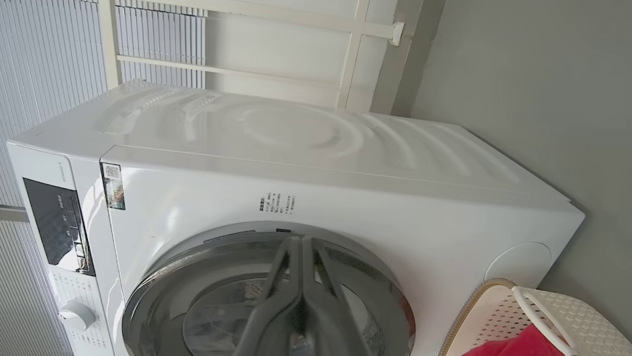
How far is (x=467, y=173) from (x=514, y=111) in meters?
0.266

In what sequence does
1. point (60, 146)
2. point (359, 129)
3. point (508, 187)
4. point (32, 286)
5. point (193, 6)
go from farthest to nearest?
point (32, 286), point (193, 6), point (359, 129), point (508, 187), point (60, 146)

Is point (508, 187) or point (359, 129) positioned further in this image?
point (359, 129)

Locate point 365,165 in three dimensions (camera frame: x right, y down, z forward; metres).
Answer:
(0.074, -0.019, 0.524)

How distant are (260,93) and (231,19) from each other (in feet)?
0.934

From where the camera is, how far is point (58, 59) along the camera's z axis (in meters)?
1.305

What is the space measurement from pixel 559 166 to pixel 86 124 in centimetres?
77.4

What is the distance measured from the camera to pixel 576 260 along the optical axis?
52.5cm

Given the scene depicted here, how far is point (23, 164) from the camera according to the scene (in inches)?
15.58

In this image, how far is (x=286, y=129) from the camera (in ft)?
2.046

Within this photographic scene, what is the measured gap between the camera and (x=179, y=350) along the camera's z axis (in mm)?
530

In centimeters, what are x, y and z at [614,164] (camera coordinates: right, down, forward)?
(43.1, -1.8, 50.3)

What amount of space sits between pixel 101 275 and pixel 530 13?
0.947m

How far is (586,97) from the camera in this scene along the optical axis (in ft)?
1.879

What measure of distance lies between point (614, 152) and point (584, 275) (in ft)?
0.609

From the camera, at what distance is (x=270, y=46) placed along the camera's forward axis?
137.1 cm

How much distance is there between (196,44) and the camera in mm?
1326

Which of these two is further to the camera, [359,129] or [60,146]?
[359,129]

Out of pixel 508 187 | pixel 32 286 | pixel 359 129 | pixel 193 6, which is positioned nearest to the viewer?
pixel 508 187

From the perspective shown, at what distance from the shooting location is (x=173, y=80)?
1.358 metres

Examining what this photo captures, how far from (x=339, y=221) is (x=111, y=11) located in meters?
1.204

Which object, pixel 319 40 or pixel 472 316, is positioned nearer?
pixel 472 316

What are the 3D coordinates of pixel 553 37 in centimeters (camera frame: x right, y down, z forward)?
(43.6, -25.8, 66.4)
